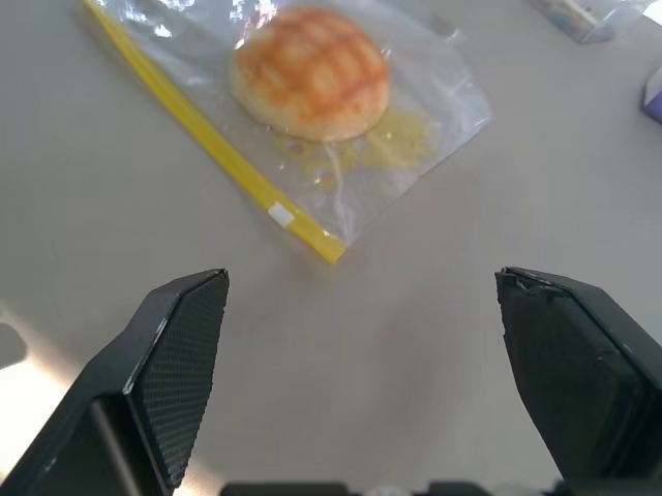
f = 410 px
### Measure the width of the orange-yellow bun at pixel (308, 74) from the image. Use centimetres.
7.5 cm.

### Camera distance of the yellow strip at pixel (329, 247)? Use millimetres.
185 mm.

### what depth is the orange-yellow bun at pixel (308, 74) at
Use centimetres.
20.1 cm.

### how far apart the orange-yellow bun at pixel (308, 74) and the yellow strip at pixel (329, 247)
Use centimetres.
8.8 cm.

